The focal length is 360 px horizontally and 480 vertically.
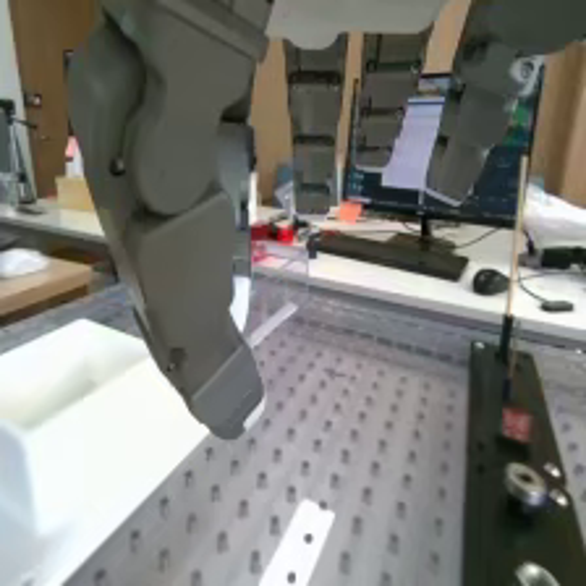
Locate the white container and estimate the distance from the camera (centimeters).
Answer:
(98, 451), 23.6 centimeters

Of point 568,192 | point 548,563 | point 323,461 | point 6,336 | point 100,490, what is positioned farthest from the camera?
point 568,192

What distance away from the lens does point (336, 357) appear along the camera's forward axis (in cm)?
42.2

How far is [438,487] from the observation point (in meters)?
0.266

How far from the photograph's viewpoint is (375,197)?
3.911 ft

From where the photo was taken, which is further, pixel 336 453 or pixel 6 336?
pixel 6 336

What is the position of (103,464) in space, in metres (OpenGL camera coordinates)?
(-0.130, -0.088, -0.240)

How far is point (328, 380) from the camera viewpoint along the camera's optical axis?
382 mm

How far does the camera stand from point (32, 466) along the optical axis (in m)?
0.203

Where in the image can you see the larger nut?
[534,574]

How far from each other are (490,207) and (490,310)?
363mm

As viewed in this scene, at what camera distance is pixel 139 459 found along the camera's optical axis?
0.867 ft

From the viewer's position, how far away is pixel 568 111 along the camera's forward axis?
2272mm

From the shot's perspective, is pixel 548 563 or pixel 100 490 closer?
pixel 548 563

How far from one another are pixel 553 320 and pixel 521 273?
28.2 cm

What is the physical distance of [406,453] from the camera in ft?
0.964

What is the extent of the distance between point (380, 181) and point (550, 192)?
1.811 metres

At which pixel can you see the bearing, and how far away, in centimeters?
[527,485], 23.8 centimeters

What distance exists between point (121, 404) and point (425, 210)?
3.393 ft

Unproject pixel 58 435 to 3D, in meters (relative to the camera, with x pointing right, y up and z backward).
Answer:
(-0.143, -0.065, -0.214)
